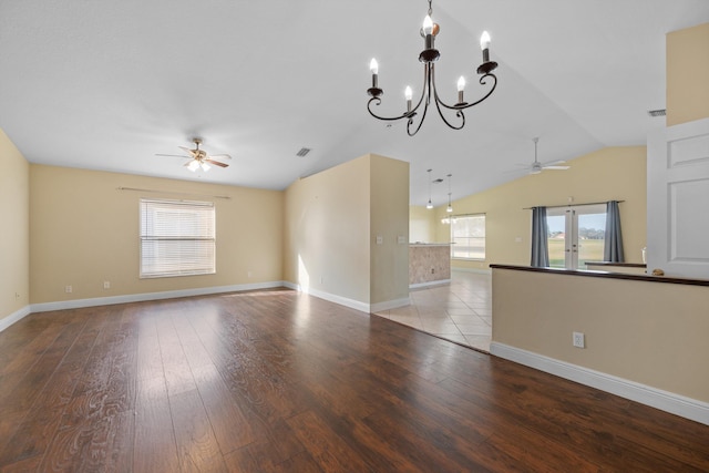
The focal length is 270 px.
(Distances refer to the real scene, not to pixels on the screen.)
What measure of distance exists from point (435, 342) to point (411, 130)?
3781mm

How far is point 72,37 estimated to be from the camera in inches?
92.7

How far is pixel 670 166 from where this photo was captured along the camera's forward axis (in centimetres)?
208

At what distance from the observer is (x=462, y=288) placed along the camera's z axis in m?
6.57

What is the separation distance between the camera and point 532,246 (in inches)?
307

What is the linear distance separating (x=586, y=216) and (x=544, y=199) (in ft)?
3.47

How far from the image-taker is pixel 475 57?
3160 mm

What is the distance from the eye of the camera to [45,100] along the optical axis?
3066 mm

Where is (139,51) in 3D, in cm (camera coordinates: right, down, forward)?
(-206, -177, 257)

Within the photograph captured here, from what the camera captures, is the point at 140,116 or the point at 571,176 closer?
the point at 140,116

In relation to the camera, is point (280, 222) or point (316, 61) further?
point (280, 222)

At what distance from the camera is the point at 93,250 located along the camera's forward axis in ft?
16.2

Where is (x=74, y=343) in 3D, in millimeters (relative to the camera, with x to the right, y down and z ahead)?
(-3280, 1260, 3152)

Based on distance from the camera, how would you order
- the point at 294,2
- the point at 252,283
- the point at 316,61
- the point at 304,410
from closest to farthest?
the point at 304,410
the point at 294,2
the point at 316,61
the point at 252,283

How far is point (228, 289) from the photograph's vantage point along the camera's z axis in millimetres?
6348

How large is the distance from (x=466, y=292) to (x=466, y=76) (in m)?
4.34

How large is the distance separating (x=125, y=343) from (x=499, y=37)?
5290 millimetres

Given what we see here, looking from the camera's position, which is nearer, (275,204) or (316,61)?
(316,61)

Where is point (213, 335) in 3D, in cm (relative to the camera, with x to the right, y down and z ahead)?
(-182, 127, 346)

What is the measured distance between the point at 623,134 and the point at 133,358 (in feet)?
28.0

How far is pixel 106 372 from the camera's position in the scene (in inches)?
97.8

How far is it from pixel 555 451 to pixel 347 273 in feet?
12.1

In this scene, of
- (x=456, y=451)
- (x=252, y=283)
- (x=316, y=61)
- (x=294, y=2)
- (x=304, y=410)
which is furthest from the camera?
(x=252, y=283)
